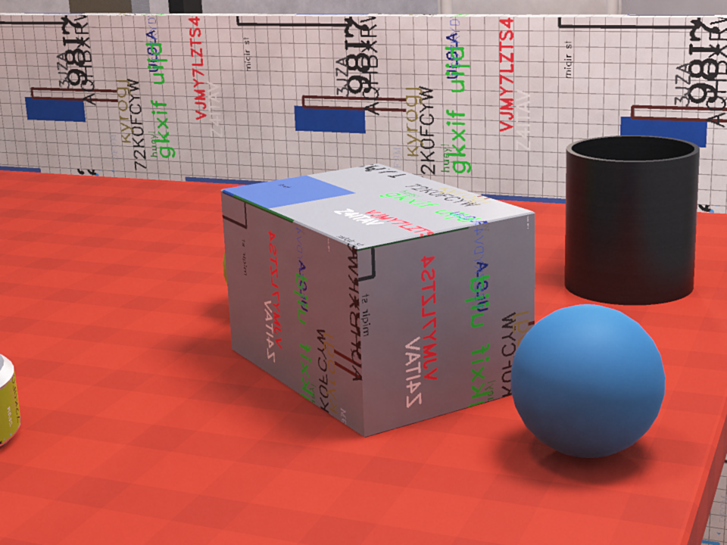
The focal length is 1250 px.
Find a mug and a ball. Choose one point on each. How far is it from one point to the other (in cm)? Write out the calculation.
Mug: pixel (631, 219), depth: about 72.5 cm
Ball: pixel (588, 381), depth: about 51.3 cm
Offset in the image plane: about 9.9 cm
Depth offset = 72.5 - 51.3 = 21.2 cm
Distance = sqrt(offset in the image plane^2 + depth offset^2) = sqrt(9.9^2 + 21.2^2) = 23.4 cm
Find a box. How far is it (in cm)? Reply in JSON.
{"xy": [379, 291], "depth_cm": 56.0}
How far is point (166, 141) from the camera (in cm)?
135.9
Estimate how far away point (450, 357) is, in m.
0.591
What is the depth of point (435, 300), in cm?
57.8
